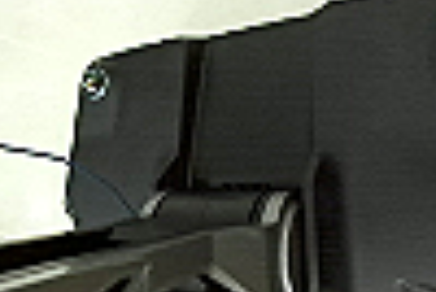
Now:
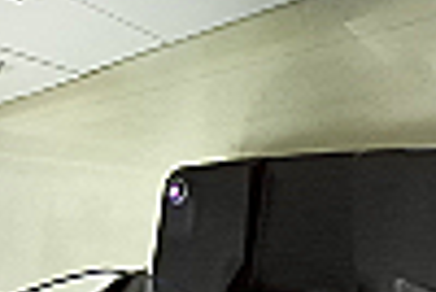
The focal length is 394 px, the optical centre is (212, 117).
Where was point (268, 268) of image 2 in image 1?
[209, 156]
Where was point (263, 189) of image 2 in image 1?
[202, 69]
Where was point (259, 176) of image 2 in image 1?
[197, 55]
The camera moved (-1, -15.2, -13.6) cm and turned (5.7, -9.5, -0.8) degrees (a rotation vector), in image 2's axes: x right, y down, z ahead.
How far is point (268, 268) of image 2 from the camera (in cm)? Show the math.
Match in image 1: (209, 156)
Lens distortion: small
Without the rotation = (209, 156) rotated by (-5.7, 9.5, 0.8) degrees = (275, 197)
Shift in y = 197 - 268 = -71 px
Pixels from centre = 197 - 117 = 80 px
Depth = (focal length * move down - pixels from centre * move ahead) / shift = (394 * (-15.2) - 80 * (-13.6)) / (-71) = (-5988.8 - (-1088)) / (-71) = -4900.8 / (-71) = 69.0 cm
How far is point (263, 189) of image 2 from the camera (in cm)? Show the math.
Match in image 1: (202, 69)
Lens distortion: small
Without the rotation = (202, 69) rotated by (-5.7, 9.5, 0.8) degrees = (268, 109)
Shift in y = 109 - 189 = -80 px
Pixels from centre = 109 - 117 = -8 px
Depth = (focal length * move down - pixels from centre * move ahead) / shift = (394 * (-15.2) - (-8) * (-13.6)) / (-80) = (-5988.8 - 108.8) / (-80) = -6097.6 / (-80) = 76.2 cm
